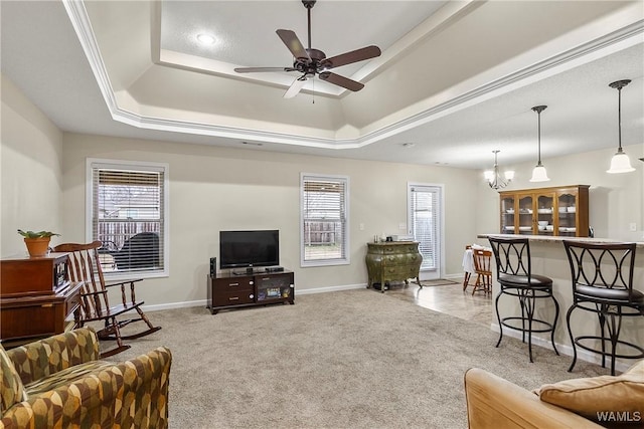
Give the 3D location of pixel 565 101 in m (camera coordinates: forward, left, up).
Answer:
(3.49, -2.55, 1.18)

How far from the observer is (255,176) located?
5.52 metres

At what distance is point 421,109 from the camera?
4.18 metres

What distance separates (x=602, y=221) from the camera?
18.8ft

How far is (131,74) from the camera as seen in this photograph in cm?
381

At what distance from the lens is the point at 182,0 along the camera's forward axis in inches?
116

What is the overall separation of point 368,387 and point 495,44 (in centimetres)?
319

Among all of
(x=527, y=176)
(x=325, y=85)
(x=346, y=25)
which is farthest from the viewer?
(x=527, y=176)

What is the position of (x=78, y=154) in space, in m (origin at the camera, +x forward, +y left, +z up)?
(4.46, 3.25, 0.81)

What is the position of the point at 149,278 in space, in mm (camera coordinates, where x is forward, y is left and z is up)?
(4770, 2471, -922)

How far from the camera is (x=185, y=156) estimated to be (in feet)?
16.6

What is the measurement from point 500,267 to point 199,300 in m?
4.14

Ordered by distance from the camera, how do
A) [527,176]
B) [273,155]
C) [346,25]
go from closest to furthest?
1. [346,25]
2. [273,155]
3. [527,176]

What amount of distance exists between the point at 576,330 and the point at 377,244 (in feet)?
10.9

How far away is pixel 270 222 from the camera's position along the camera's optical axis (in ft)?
18.4

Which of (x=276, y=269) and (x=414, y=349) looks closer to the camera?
(x=414, y=349)

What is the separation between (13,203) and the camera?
117 inches

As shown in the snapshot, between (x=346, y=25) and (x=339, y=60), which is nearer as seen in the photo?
(x=339, y=60)

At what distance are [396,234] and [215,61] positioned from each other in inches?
179

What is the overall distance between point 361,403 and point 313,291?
355 centimetres

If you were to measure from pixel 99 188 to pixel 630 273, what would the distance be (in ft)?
19.1

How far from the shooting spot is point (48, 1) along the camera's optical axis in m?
1.90
